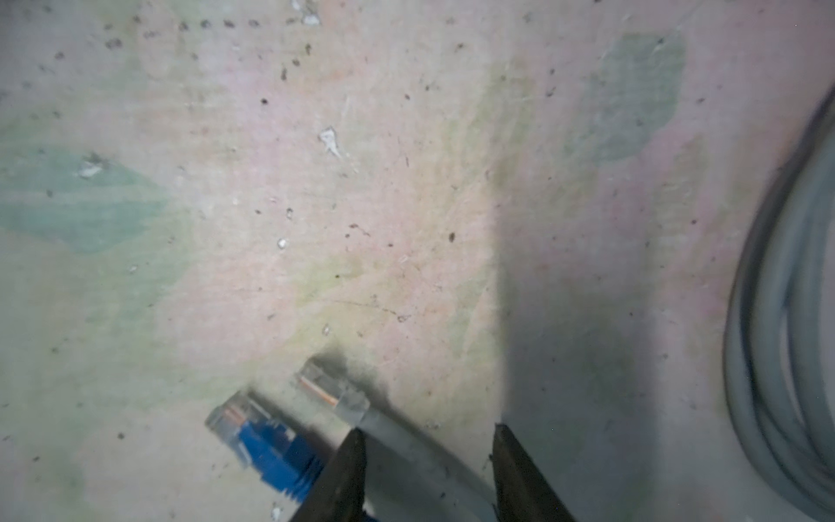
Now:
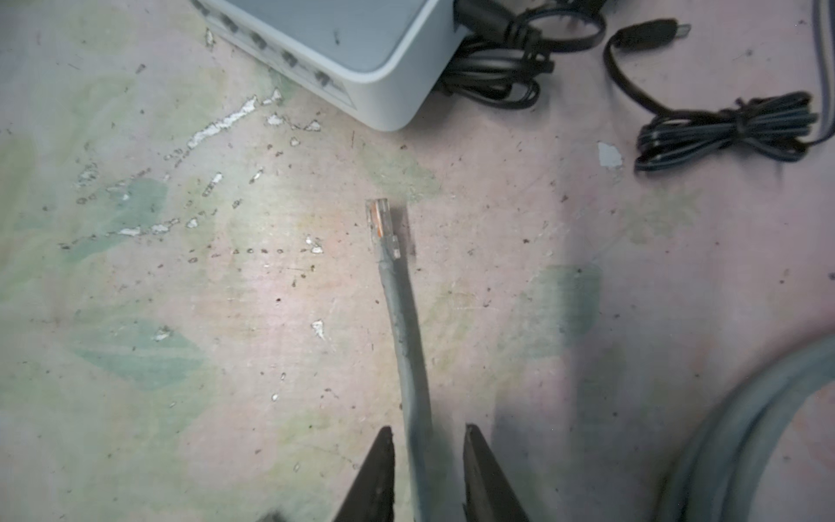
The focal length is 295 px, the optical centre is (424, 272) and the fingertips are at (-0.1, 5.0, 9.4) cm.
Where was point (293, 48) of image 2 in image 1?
out of view
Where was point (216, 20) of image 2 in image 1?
out of view
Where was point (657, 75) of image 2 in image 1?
out of view
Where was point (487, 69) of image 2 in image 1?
out of view
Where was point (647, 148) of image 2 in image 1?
out of view
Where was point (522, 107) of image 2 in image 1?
out of view
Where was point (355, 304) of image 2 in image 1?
[378, 102]
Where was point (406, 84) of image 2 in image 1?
out of view
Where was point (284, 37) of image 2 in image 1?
out of view
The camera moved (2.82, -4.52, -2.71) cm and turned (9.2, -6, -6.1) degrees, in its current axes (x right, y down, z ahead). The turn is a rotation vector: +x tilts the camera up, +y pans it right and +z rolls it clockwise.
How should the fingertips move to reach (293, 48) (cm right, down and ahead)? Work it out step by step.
Same point in image 1: out of view, so can't triangulate
Estimated depth: about 8.5 cm
Right of the camera: about -3.8 cm
Down from the camera: about -6.1 cm
From the fingertips = (right, down, depth) - fingertips = (-3.8, -6.1, 8.5) - (-0.1, 5.0, 9.4) = (-3.7, -11.1, -0.9) cm
Between the fingers? no
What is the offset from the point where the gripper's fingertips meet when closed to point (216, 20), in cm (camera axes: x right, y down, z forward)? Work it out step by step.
Same point in image 1: out of view, so can't triangulate
Estimated depth: about 10.6 cm
Right of the camera: about -7.5 cm
Down from the camera: about -8.5 cm
From the fingertips = (right, down, depth) - fingertips = (-7.5, -8.5, 10.6) - (-0.1, 5.0, 9.4) = (-7.4, -13.5, 1.2) cm
Between the fingers? no
